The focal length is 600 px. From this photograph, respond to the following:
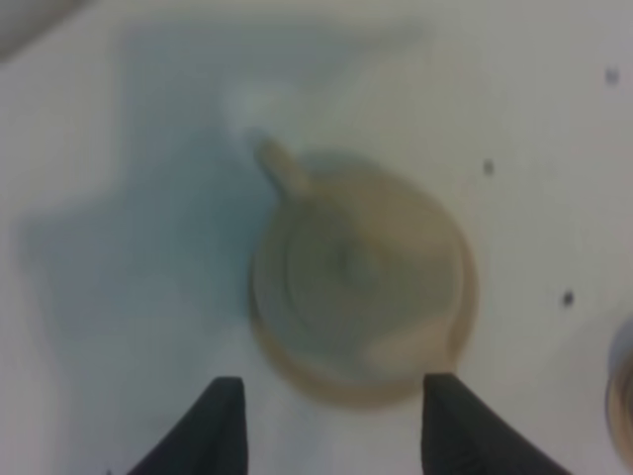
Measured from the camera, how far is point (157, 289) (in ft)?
0.99

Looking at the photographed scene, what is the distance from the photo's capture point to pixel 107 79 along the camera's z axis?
0.33 metres

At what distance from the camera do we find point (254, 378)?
0.29 m

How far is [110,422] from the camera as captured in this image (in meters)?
0.29

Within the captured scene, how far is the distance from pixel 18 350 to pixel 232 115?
16.0 centimetres

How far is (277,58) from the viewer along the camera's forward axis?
0.33 metres

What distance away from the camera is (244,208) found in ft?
1.01

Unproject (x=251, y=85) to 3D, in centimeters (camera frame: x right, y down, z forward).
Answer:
(-3.4, -8.0, 32.3)

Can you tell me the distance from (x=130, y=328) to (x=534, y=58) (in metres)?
0.24

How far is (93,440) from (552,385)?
0.714ft

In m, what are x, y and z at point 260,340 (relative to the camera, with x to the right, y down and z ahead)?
(-0.027, 0.052, 0.295)

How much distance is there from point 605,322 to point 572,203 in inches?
2.33

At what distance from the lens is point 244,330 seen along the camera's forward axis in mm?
296

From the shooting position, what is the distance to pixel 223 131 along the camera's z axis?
1.046 feet
